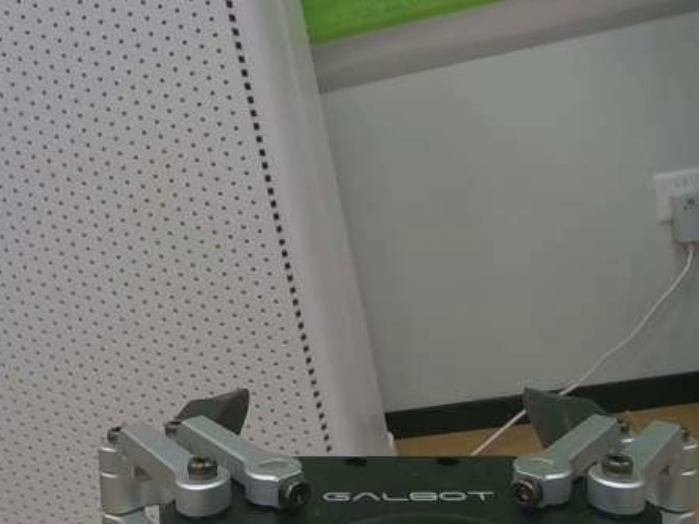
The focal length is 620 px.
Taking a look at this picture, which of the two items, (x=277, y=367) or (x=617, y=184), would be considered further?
(x=617, y=184)

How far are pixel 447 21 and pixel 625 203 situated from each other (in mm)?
441

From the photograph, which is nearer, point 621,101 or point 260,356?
point 260,356

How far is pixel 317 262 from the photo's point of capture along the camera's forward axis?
69.6cm

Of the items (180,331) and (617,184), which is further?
(617,184)

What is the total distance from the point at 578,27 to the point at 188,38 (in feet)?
2.254

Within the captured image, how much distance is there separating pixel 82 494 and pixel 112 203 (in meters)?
0.376

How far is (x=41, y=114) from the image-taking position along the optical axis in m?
0.668

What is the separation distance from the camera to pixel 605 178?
1065 mm

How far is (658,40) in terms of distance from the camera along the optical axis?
1.004 meters

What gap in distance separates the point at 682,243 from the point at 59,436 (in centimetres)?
102.0

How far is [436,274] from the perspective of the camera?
1144 mm

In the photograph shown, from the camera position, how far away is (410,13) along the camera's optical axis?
104.5 centimetres

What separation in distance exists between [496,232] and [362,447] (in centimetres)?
51.5

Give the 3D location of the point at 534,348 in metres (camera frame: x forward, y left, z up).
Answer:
(1.149, -0.345, -0.161)

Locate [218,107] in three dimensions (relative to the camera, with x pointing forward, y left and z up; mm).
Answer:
(640, 136, 160)

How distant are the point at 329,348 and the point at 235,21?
0.364 meters

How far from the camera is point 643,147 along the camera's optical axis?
41.12 inches

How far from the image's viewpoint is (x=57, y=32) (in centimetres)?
64.6

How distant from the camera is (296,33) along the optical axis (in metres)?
0.803

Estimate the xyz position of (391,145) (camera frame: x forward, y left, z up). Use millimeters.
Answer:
(1101, -75, 208)
